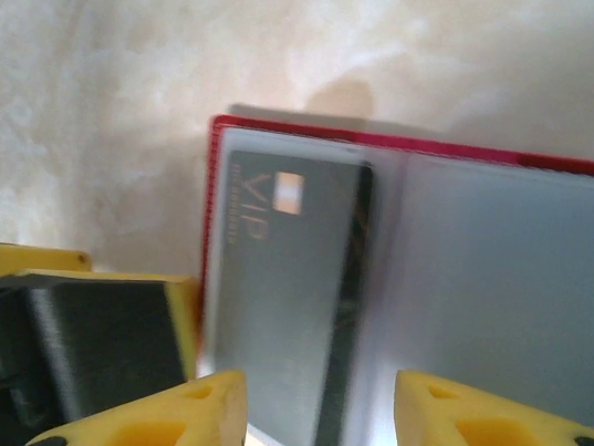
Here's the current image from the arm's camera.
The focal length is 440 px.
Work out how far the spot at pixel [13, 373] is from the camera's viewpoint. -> approximately 106 millimeters
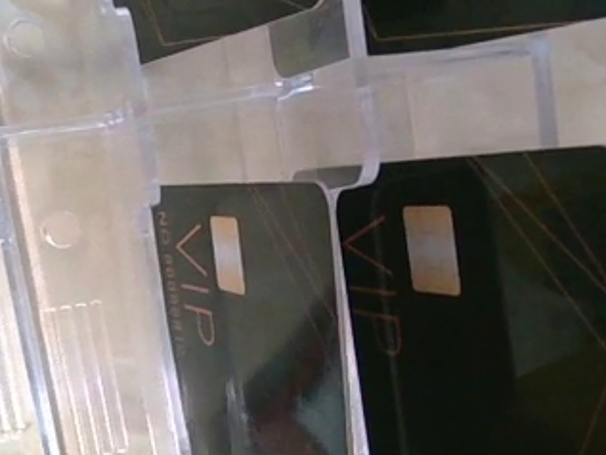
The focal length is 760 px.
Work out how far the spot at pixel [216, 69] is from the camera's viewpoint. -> approximately 169 millimeters
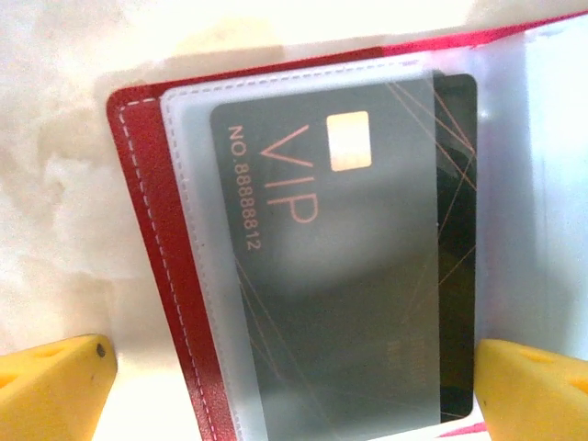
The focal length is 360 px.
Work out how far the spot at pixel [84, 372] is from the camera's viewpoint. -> approximately 82 millimeters
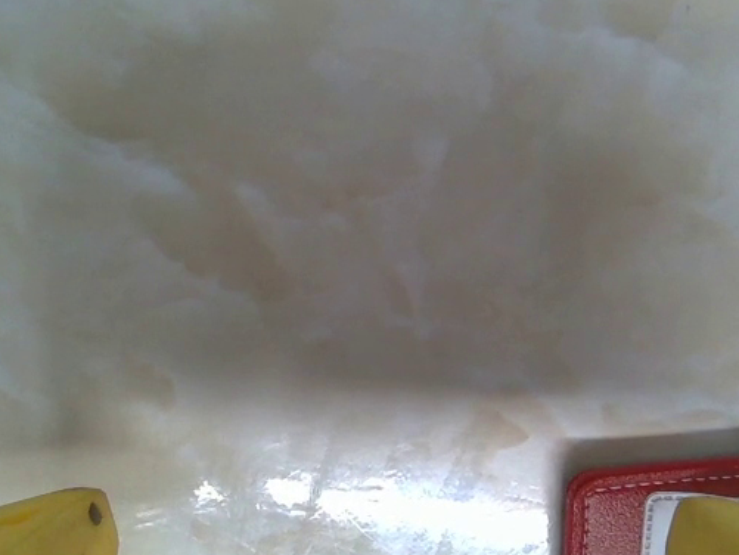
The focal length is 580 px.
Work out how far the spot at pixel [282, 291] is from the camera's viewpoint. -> approximately 107 millimeters
